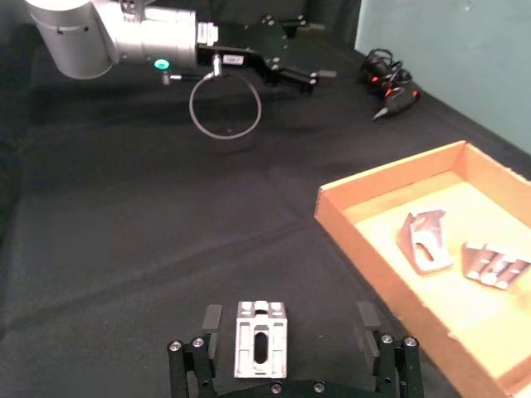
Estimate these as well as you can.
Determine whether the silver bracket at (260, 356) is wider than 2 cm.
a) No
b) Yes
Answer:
b
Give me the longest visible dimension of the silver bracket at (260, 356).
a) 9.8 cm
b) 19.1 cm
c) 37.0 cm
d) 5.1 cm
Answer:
d
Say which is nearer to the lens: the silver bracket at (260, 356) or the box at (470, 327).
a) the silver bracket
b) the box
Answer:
a
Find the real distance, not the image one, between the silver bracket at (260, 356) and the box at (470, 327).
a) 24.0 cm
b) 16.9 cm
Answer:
b
